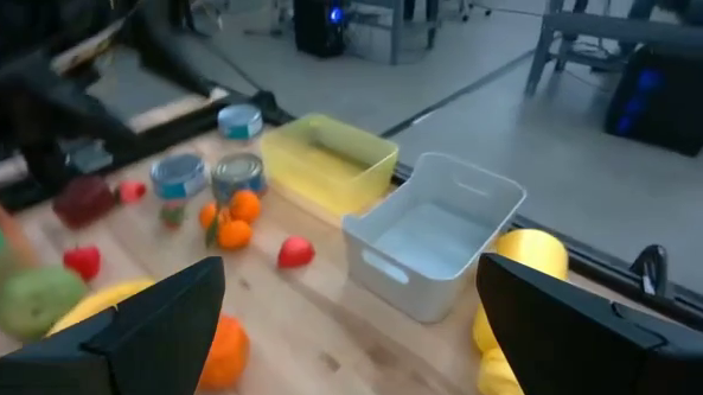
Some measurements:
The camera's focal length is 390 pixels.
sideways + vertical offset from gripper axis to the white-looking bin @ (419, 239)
Right 110 mm; down 155 mm.
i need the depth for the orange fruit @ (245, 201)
Approx. 524 mm.
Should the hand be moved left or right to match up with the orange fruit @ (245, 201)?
Left.
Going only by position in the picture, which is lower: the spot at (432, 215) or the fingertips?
The fingertips.
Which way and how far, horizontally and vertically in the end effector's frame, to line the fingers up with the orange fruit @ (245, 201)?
Left 118 mm; down 116 mm.
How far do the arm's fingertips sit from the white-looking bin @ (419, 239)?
Approx. 409 mm.
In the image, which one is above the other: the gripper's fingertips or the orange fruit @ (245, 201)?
The orange fruit @ (245, 201).
